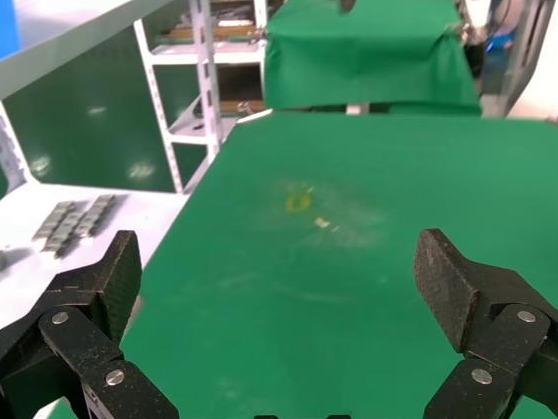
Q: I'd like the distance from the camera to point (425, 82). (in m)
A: 1.393 m
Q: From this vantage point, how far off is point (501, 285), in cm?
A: 12.4 cm
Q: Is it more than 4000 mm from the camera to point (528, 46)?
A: No
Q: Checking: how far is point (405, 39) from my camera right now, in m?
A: 1.324 m
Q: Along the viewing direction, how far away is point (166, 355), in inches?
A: 16.3 in
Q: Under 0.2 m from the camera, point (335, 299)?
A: No
